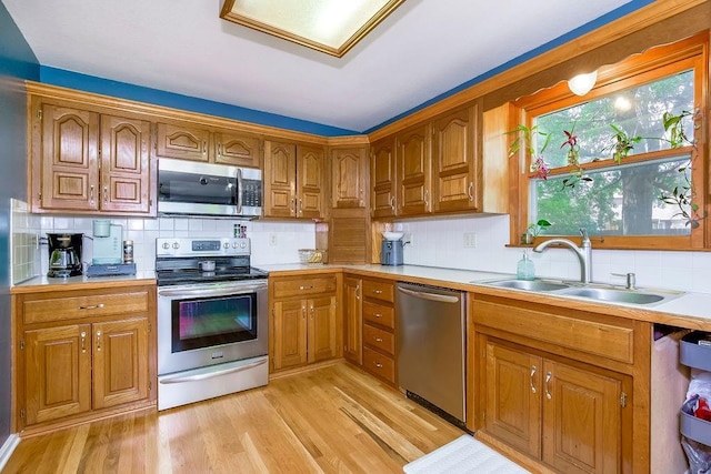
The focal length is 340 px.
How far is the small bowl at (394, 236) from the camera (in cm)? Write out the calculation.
Edge pixels: (382, 234), (403, 235)
Real size: about 21.1 cm
Apparent size = sqrt((403 - 382)^2 + (235 - 234)^2) = 21 px
Depth = focal length * real size / apparent size = 340 * 21.1 / 21 = 341.6 cm
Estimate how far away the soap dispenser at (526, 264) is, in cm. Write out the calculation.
Edge pixels: (526, 249), (526, 280)
Real size: about 20.9 cm
Apparent size = 280 - 249 = 31 px
Depth = focal length * real size / apparent size = 340 * 20.9 / 31 = 229.2 cm
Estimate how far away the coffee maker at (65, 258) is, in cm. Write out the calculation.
Edge pixels: (65, 233), (65, 277)
Real size: about 31.5 cm
Apparent size = 277 - 233 = 44 px
Depth = focal length * real size / apparent size = 340 * 31.5 / 44 = 243.4 cm
